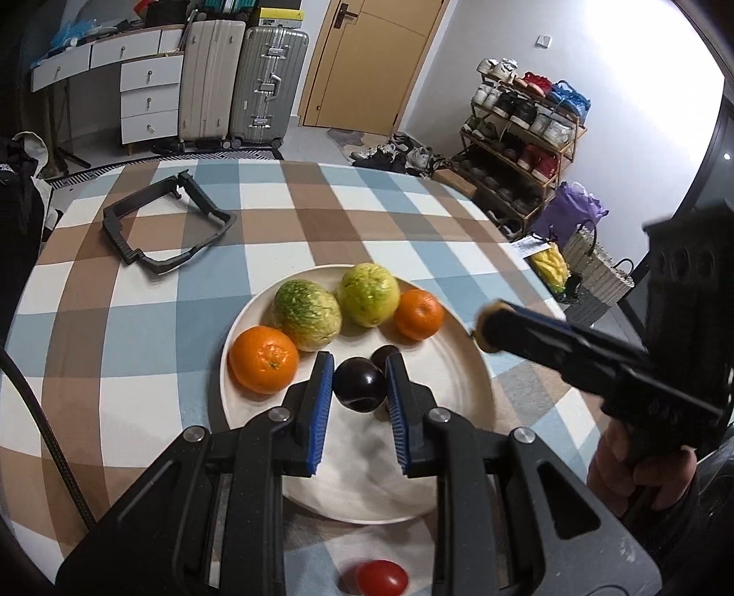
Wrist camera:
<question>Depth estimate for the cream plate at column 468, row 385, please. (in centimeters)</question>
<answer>21.0 cm</answer>
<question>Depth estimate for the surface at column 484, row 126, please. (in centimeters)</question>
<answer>138.6 cm</answer>
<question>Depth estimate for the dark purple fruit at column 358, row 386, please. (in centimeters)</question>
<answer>11.0 cm</answer>
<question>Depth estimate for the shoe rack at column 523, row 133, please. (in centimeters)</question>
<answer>123.8 cm</answer>
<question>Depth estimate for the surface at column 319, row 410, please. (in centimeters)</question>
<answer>8.5 cm</answer>
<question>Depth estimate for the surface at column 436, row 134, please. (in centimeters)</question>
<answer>202.9 cm</answer>
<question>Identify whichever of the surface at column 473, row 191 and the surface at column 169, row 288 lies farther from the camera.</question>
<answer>The surface at column 473, row 191</answer>
